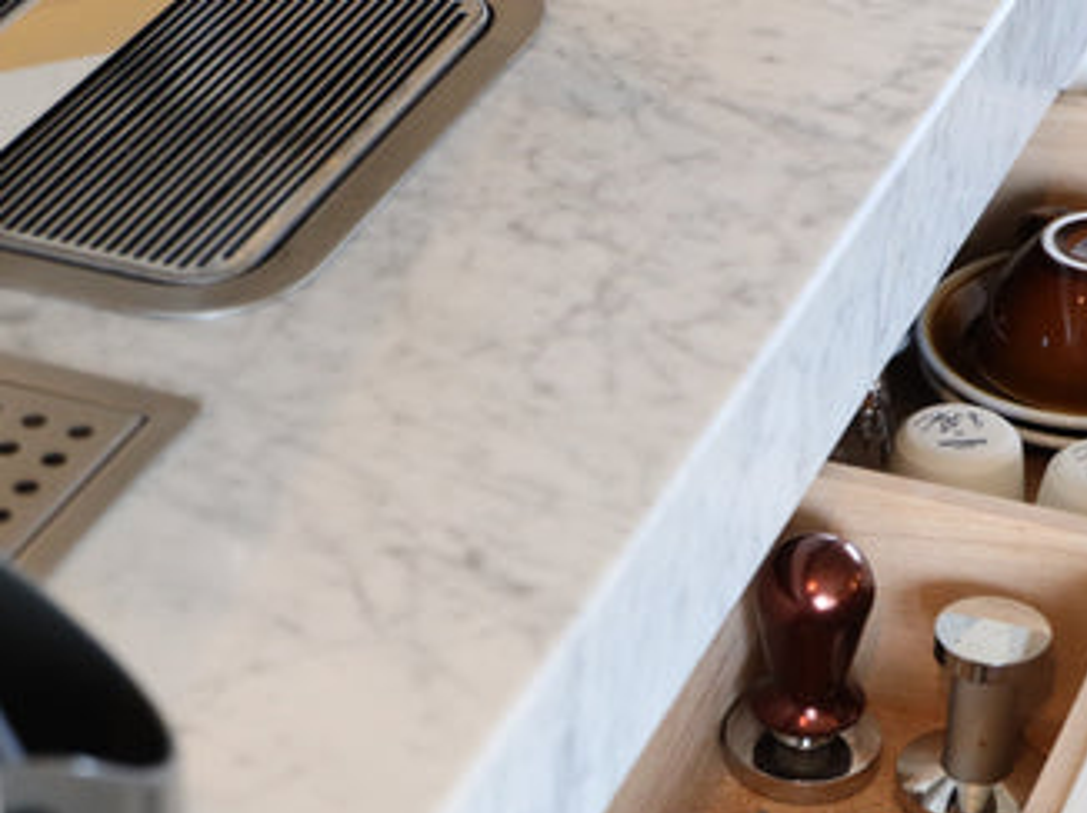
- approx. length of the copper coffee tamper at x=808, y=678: 10 cm
